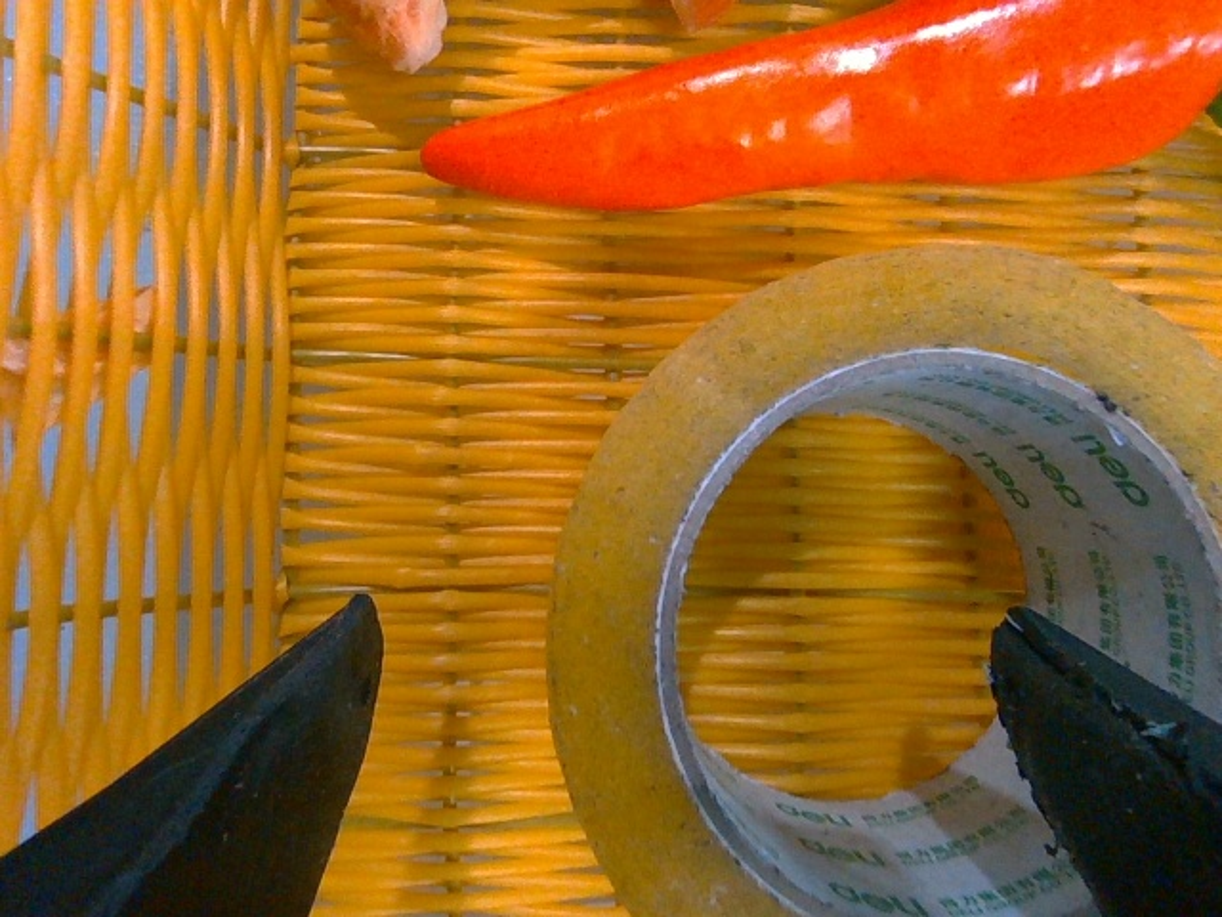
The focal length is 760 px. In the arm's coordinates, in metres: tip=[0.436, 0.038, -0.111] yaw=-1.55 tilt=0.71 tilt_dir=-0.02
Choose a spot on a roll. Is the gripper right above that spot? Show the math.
Roll: at (631, 574)
Where the gripper would land: (676, 629)
Offset right in the picture: about -0.006 m
Offset up in the picture: about 0.007 m
Picture right, in the arm's axes = (cos(yaw), sin(yaw)) = (cos(-1.55), sin(-1.55)) = (0.021, -1.000)
Picture up, in the arm's axes = (-sin(yaw), cos(yaw)) = (1.000, 0.021)
Move = offset right * picture right + offset up * picture up = -0.006 * (0.021, -1.000) + 0.007 * (1.000, 0.021) = (0.007, 0.006) m
Target = tip + move = (0.436, 0.038) + (0.007, 0.006) = (0.443, 0.044) m
Length of the move = sqrt(0.007^2 + 0.006^2) = 0.009 m
Lined up (within 0.02 m)? 0.009 < 0.02, so yes
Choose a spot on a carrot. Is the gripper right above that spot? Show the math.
Carrot: at (821, 106)
Where the gripper would land: (676, 629)
Offset right in the picture: about 0.027 m
Offset up in the picture: about 0.087 m
Picture right, in the arm's axes = (cos(yaw), sin(yaw)) = (cos(-1.55), sin(-1.55)) = (0.021, -1.000)
Picture up, in the arm's axes = (-sin(yaw), cos(yaw)) = (1.000, 0.021)
Move = offset right * picture right + offset up * picture up = 0.027 * (0.021, -1.000) + 0.087 * (1.000, 0.021) = (0.088, -0.025) m
Target = tip + move = (0.436, 0.038) + (0.088, -0.025) = (0.524, 0.013) m
Length of the move = sqrt(0.088^2 + (-0.025)^2) = 0.091 m
Lined up (within 0.02 m)? 0.091 >= 0.02, so no
